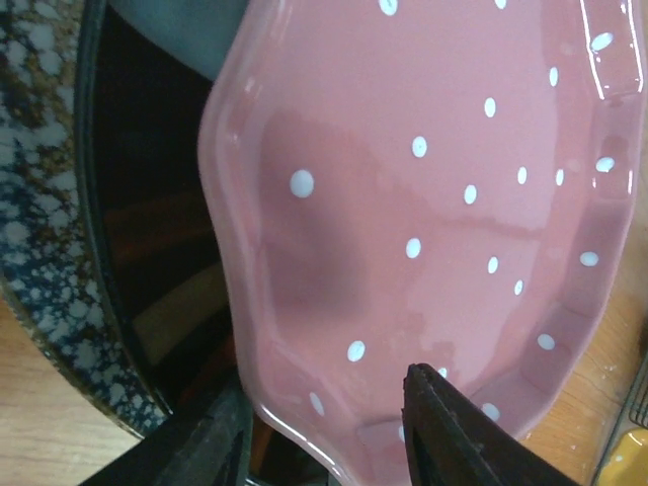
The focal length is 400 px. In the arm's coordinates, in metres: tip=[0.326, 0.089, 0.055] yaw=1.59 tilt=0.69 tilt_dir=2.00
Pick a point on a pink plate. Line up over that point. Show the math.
Pink plate: at (419, 164)
Spot straight below the gripper: (304, 373)
Error right in the picture ≈ 0.042 m
Error up in the picture ≈ 0.053 m
Picture right, in the arm's axes = (cos(yaw), sin(yaw)) = (cos(1.59), sin(1.59)) = (-0.019, 1.000)
Picture up, in the arm's axes = (-sin(yaw), cos(yaw)) = (-1.000, -0.019)
Move = error right × picture right + error up × picture up = 0.042 × (-0.019, 1.000) + 0.053 × (-1.000, -0.019) = (-0.054, 0.041) m
Target = tip + move = (0.326, 0.089) + (-0.054, 0.041) = (0.272, 0.130) m
Length of the move = √((-0.054)² + 0.041²) = 0.068 m
Lined up before the move (within 0.02 m)? 0.068 ≥ 0.02, so no
